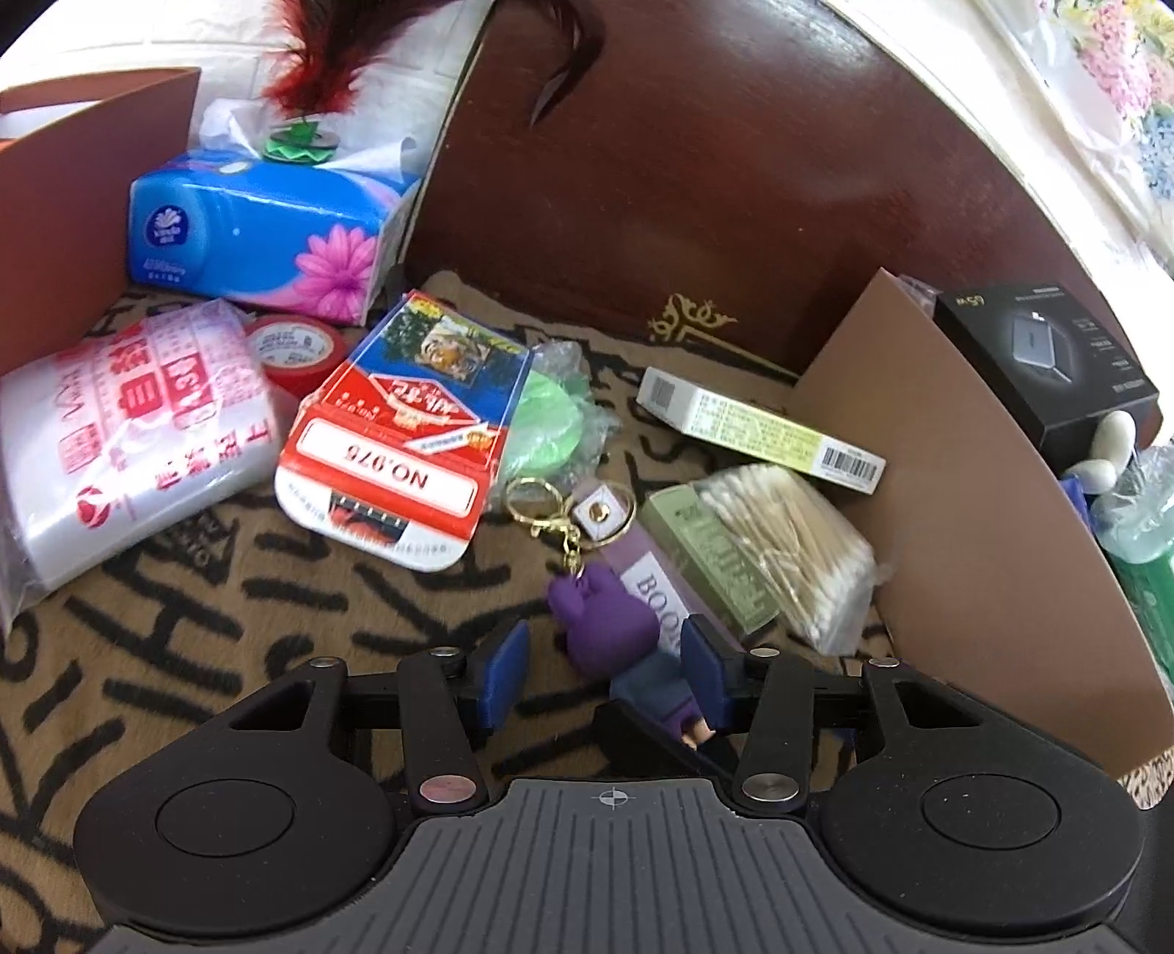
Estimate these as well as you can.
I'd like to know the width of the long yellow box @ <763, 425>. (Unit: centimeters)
2.2 centimeters
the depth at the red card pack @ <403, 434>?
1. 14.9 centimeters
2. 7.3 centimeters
1
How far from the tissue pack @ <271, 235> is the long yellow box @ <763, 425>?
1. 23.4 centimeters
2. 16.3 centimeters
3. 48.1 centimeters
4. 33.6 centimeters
1
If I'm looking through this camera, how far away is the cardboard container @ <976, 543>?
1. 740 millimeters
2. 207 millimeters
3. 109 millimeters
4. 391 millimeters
2
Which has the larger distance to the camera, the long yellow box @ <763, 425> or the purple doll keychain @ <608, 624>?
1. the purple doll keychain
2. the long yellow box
2
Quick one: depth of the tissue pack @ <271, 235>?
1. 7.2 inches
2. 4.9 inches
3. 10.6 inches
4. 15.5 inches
1
